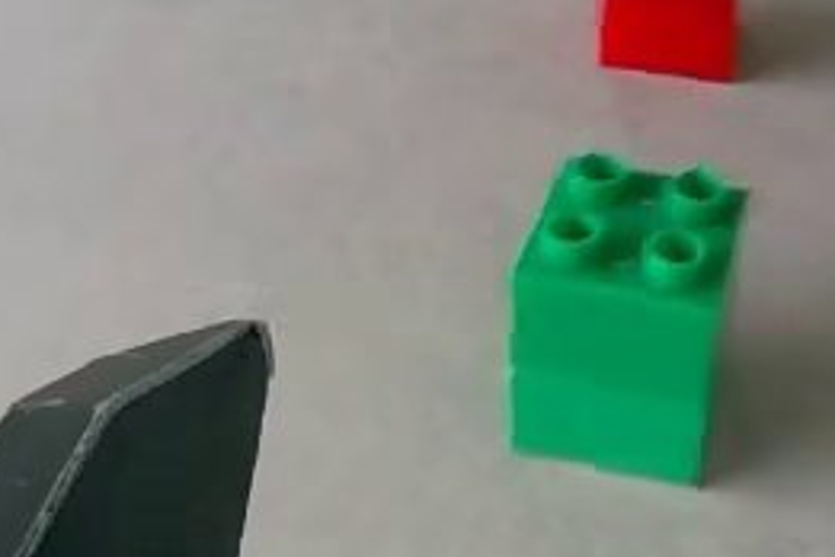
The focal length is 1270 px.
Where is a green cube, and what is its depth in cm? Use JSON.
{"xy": [619, 283], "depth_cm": 19.1}
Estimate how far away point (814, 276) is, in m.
0.244
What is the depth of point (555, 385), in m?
0.202
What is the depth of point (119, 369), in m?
0.088
